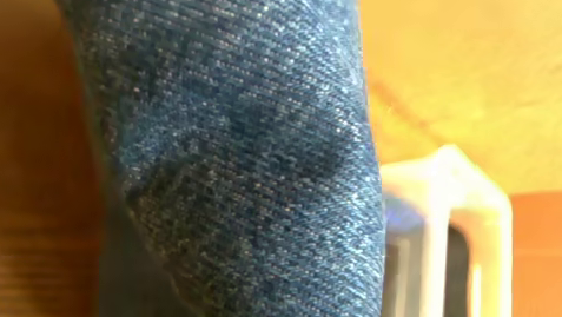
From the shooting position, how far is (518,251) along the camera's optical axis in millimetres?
1097

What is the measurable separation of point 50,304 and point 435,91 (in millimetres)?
529

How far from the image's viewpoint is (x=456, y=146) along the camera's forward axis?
0.788m

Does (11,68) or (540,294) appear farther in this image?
(540,294)

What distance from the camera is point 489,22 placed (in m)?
0.396

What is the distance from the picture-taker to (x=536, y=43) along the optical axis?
422 mm

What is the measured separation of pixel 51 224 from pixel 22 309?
0.051 m

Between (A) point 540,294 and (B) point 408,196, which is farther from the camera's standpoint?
(A) point 540,294

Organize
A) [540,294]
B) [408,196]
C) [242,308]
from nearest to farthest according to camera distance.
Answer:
[242,308] → [408,196] → [540,294]

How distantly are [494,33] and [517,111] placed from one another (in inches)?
9.59

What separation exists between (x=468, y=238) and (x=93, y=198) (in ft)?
1.680

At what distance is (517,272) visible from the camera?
42.84 inches

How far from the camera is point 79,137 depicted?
0.838ft

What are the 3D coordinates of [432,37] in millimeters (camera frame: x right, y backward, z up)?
(172, -431, 137)

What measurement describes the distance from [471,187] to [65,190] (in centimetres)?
44.2

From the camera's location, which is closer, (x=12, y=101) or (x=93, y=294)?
(x=12, y=101)

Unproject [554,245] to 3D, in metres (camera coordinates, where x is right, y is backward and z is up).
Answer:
(0.773, -1.048, -0.247)

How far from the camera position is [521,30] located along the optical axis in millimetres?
401

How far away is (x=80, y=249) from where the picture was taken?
0.251m

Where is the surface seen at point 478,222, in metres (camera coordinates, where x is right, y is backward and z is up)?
(0.291, -0.551, -0.094)

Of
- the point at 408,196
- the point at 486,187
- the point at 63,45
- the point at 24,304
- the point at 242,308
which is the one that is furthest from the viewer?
the point at 486,187

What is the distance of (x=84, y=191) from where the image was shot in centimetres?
25.5

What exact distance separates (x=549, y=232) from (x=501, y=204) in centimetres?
71.0
